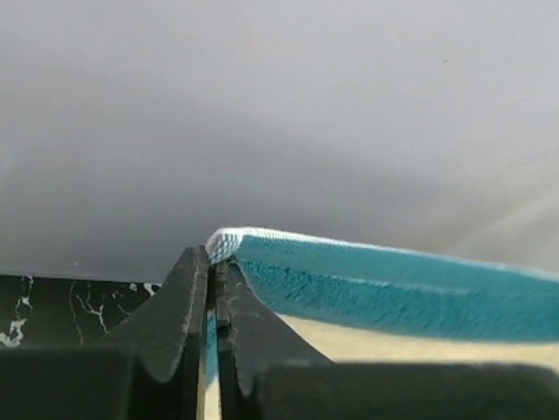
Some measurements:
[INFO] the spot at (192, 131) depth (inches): 11.5
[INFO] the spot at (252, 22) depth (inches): 9.3
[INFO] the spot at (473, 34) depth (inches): 11.0
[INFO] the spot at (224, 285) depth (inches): 4.5
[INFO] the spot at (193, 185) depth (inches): 13.5
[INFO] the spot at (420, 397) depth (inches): 1.3
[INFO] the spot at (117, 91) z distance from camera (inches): 9.9
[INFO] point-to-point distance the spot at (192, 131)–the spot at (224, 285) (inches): 7.6
